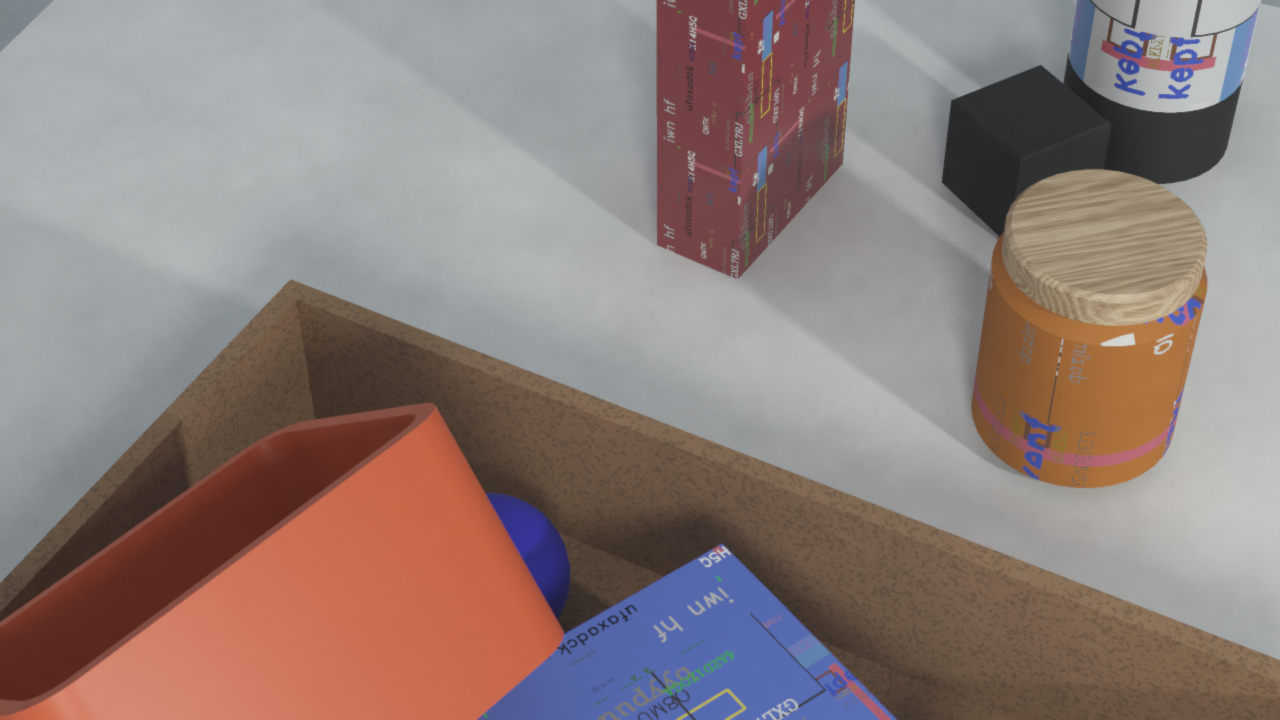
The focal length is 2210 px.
Q: If I'm looking through this camera, how far away is the jar at (1089,328)? Answer in metres. No need to be exact.
A: Roughly 0.78 metres
Q: If I'm looking through this camera, how far away is the spot at pixel (457,299)? Answer in metres. No need to be exact.
A: Roughly 0.92 metres
Q: If I'm looking through this camera, how far away is the block at (1018,141)? Answer in metres. No need to be exact.
A: Roughly 0.92 metres
Q: If I'm looking through this camera, how far away is the spot at pixel (370,290)? Answer in metres. No need to be exact.
A: Roughly 0.92 metres
Q: If I'm looking through this camera, how far away is the spot at pixel (1048,77)? Answer in metres. No need to be exact.
A: Roughly 0.95 metres
Q: If I'm looking through this camera, how far away is the spot at pixel (466,176)? Answer in metres. No need to be exact.
A: Roughly 0.98 metres
Q: which is deeper the spot at pixel (1175,128) or the spot at pixel (1116,577)
A: The spot at pixel (1175,128)
